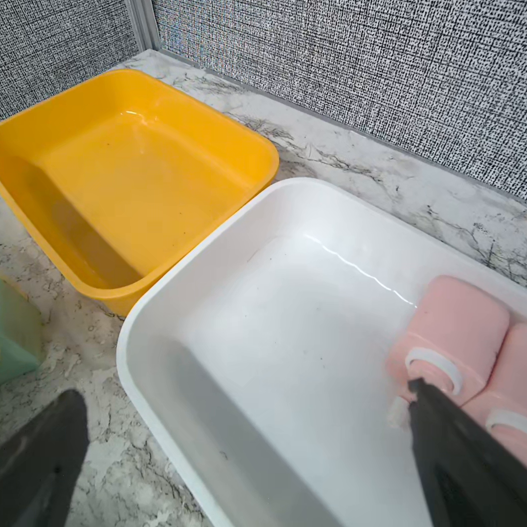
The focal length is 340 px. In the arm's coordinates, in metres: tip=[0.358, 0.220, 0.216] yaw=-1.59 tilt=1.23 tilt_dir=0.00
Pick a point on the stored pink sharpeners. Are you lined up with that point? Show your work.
Stored pink sharpeners: pixel (454, 323)
Where the gripper would land if it went straight down: (262, 504)
Gap right in the image ~ 0.138 m
Gap up in the image ~ 0.086 m
Image right, in the arm's axes = (cos(yaw), sin(yaw)) = (cos(-1.59), sin(-1.59)) = (-0.019, -1.000)
Image up, in the arm's axes = (-sin(yaw), cos(yaw)) = (1.000, -0.019)
Move = gap right * image right + gap up * image up = 0.138 * (-0.019, -1.000) + 0.086 * (1.000, -0.019) = (0.083, -0.140) m
Goal = tip + move = (0.358, 0.220) + (0.083, -0.140) = (0.441, 0.080) m
Length of the move = sqrt(0.083**2 + (-0.140)**2) = 0.163 m
Lined up (within 0.02 m)? 0.163 >= 0.02, so no
